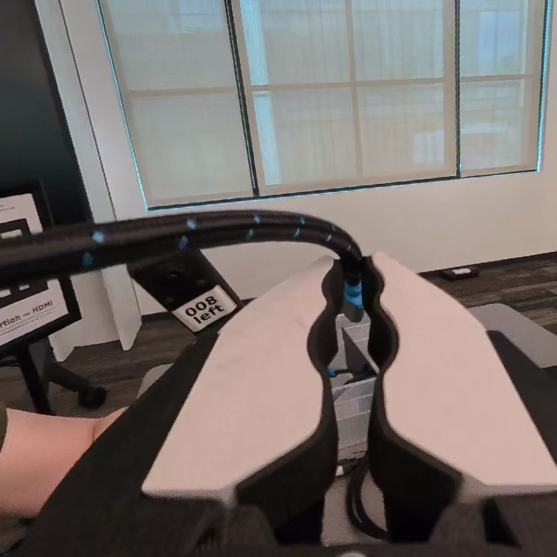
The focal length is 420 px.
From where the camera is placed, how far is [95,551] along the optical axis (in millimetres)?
62

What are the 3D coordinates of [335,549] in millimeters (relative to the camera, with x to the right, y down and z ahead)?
(8, 34, 52)

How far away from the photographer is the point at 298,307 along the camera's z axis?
10.3 centimetres

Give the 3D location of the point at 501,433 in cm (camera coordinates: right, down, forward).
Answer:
(3.8, 2.7, 6.5)

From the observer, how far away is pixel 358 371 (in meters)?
0.664

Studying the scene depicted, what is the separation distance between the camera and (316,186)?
3.051 meters

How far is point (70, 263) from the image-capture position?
69mm

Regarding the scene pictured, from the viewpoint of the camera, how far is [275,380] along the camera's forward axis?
0.275 feet

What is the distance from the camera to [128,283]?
2.959 m

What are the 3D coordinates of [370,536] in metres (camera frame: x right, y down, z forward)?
(0.097, 0.260, 0.410)

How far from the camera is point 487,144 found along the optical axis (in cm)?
304.2

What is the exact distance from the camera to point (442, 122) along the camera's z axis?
298.3 cm
